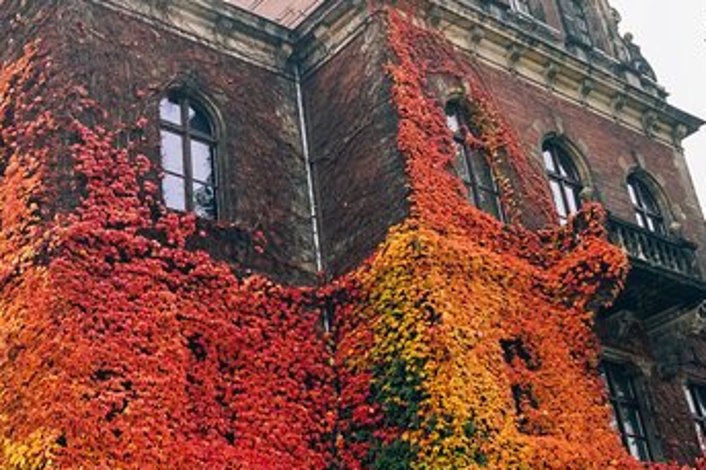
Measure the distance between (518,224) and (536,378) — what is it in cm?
277

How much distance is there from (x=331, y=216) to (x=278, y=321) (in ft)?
7.63

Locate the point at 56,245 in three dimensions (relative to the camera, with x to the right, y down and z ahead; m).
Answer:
(-3.99, 0.14, 14.78)

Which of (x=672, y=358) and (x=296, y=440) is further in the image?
(x=672, y=358)

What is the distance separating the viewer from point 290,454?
1565cm

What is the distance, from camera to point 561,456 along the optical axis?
15.8 meters

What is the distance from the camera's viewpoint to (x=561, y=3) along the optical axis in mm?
23184

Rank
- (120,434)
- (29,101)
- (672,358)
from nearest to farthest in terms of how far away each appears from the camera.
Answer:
(120,434)
(29,101)
(672,358)

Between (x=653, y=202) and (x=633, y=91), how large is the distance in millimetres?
2230

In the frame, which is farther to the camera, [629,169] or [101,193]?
[629,169]

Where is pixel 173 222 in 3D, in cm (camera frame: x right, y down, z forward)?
(-262, -18, 1613)

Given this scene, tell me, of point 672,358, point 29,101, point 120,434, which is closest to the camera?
point 120,434

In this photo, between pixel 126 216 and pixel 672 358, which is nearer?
pixel 126 216

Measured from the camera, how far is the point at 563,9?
23.1 m

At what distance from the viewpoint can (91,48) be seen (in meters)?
16.8

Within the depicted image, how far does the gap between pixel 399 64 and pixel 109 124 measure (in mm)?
4779

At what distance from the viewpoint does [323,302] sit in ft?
56.6

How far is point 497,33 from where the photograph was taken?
19.9 meters

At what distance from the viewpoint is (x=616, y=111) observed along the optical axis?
73.2ft

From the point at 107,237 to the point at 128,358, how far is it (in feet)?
5.81

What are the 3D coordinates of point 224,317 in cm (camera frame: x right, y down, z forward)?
(-185, 118, 1603)

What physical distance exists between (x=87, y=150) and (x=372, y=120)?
183 inches

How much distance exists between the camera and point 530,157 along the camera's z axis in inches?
771
